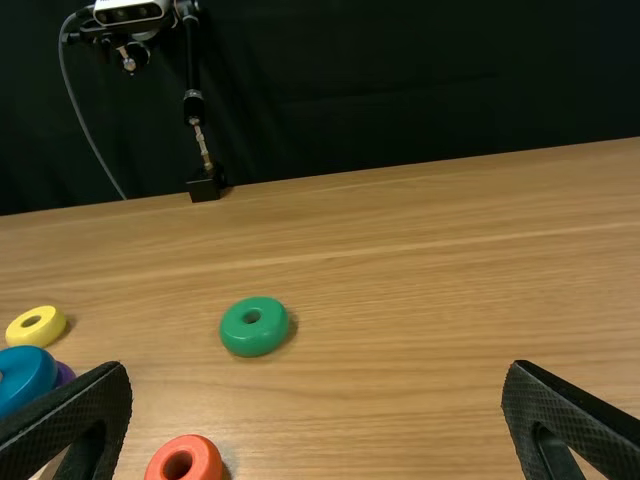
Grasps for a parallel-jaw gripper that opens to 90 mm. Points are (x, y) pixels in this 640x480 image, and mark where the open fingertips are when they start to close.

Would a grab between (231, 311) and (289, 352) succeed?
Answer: Yes

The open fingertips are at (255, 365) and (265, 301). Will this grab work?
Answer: Yes

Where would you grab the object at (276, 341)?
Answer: [[210, 347], [300, 316]]

